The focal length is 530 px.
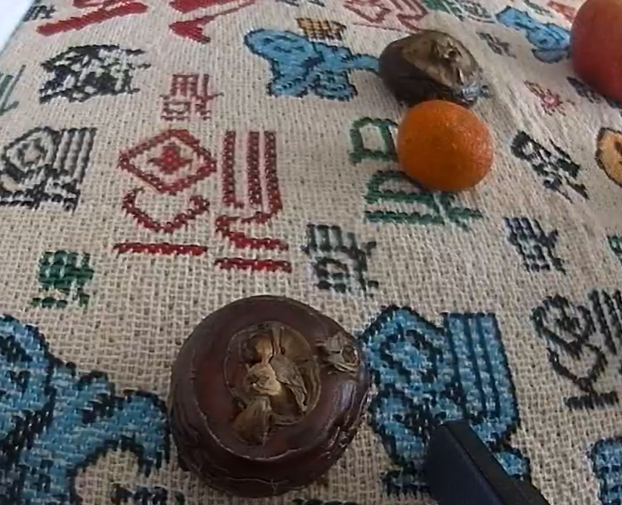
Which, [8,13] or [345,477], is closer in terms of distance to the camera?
[345,477]

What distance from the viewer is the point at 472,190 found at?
17.7 cm

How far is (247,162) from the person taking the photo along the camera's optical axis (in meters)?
0.169

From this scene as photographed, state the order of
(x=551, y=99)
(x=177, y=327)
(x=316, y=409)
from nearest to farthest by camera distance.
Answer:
1. (x=316, y=409)
2. (x=177, y=327)
3. (x=551, y=99)

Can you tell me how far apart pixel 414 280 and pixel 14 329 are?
0.358 ft

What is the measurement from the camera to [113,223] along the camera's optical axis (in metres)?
0.144

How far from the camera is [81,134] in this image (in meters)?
0.167

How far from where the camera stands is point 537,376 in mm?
133

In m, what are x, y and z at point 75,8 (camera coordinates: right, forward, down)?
(-0.116, 0.232, -0.129)

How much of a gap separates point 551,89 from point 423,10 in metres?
0.082

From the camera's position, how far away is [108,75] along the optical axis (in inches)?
7.59

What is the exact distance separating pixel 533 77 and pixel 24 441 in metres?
0.265

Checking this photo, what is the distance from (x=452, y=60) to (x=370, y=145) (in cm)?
5.0

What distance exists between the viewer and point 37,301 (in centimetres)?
12.4

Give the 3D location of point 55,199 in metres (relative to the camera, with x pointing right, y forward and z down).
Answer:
(-0.078, 0.148, -0.017)

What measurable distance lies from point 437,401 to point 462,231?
0.060 m

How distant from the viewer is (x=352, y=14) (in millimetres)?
255

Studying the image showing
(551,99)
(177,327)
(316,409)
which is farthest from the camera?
(551,99)

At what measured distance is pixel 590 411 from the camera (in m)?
0.129

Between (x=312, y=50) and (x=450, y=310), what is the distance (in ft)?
0.448

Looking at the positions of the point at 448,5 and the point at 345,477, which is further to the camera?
the point at 448,5

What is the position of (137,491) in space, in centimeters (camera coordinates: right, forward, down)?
(-3.5, 9.9, 5.1)

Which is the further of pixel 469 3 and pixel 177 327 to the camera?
pixel 469 3
